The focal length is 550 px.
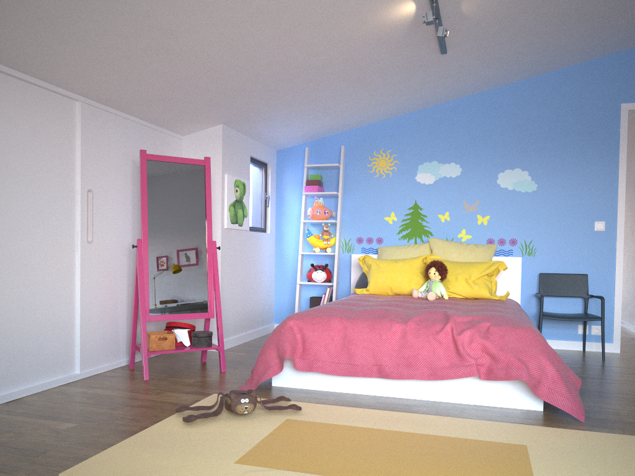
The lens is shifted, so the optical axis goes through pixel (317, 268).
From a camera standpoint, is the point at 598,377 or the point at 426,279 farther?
the point at 426,279

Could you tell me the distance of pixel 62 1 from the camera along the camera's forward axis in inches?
94.6

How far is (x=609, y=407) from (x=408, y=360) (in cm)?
112

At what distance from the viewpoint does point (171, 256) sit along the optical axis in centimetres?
371

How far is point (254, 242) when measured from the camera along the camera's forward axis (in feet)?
16.8

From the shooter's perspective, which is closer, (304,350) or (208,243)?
(304,350)

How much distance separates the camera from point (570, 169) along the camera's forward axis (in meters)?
4.80

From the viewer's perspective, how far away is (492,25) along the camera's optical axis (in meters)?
3.60

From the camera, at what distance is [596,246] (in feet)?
15.6

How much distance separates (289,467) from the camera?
208cm

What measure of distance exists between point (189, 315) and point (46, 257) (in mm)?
973

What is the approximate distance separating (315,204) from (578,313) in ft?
8.38

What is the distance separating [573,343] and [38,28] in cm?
457

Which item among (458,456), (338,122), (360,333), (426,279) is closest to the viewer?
(458,456)

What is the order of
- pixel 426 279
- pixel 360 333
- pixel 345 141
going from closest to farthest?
pixel 360 333 < pixel 426 279 < pixel 345 141

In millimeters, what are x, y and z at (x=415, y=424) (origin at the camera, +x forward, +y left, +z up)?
(2626, -470, -750)

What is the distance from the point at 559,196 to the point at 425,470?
353 centimetres

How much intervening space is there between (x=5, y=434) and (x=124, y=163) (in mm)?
2040

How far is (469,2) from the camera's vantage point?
3.20 m

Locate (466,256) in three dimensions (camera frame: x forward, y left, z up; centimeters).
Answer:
(473, -128, 10)

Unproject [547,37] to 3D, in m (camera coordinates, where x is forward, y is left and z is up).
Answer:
(4.00, -1.67, 1.68)

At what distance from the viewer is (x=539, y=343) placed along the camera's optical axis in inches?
116

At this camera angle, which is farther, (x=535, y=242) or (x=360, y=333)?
(x=535, y=242)
